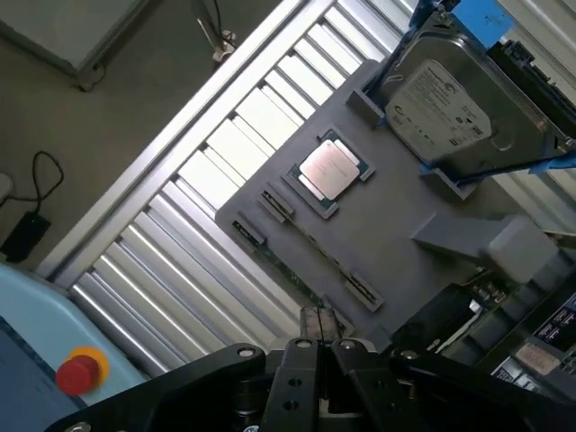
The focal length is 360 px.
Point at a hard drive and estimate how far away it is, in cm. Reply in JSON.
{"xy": [448, 94], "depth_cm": 21.2}
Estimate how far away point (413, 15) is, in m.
0.183
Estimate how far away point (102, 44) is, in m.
1.077
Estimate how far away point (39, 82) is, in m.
1.191
